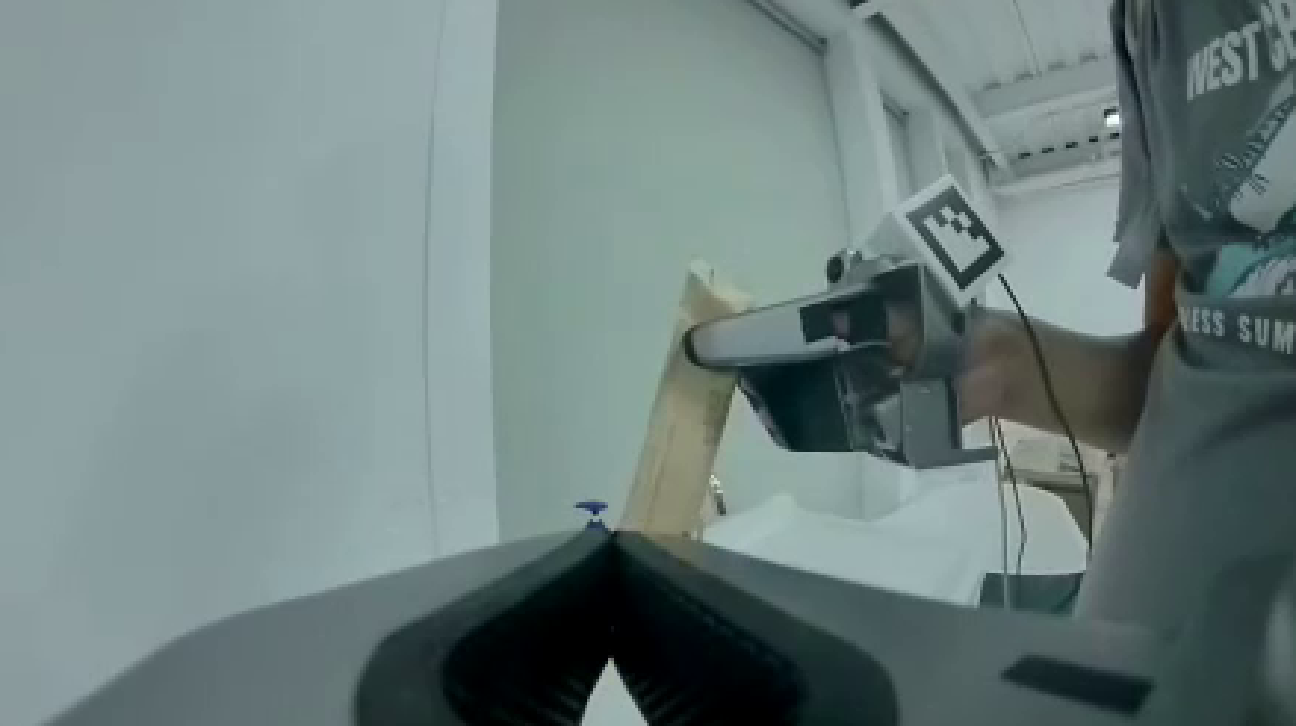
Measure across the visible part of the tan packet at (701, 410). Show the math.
Physical size ≈ 4.0 cm
Opposite edges: (658, 398), (726, 417)
Apparent size = sqrt((726 - 658)^2 + (417 - 398)^2) = 71 px
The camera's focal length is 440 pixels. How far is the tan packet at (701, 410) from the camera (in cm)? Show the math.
Distance from the camera = focal length * physical size / apparent size = 440 * 4.0 / 71 = 24.8 cm
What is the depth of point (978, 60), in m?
2.000
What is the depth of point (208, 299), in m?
0.426
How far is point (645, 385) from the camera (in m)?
0.991
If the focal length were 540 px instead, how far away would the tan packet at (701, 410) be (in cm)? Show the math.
Distance from the camera = focal length * physical size / apparent size = 540 * 4.0 / 71 = 30.4 cm
